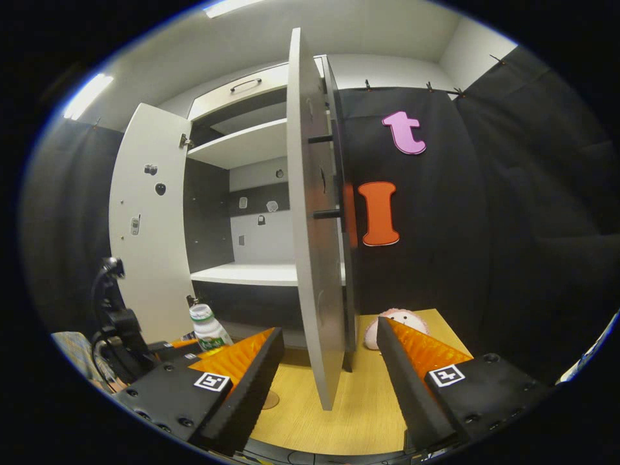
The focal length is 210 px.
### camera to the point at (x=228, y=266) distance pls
about 756 mm

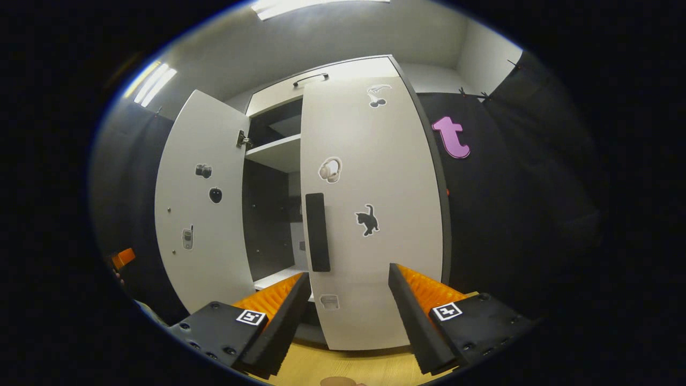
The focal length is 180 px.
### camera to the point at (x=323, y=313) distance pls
about 282 mm

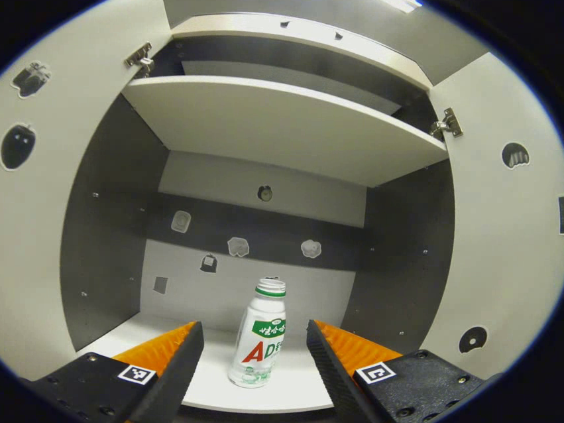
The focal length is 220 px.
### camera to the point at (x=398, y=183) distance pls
about 389 mm

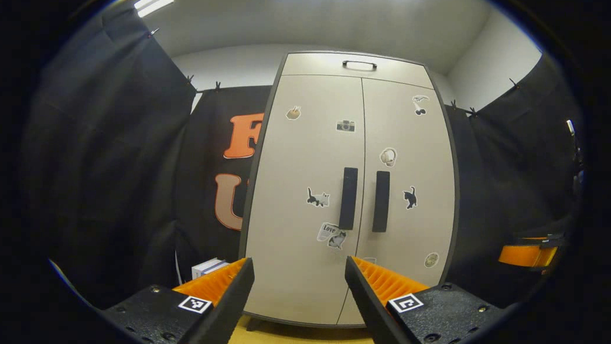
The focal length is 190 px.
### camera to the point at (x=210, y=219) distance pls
about 872 mm

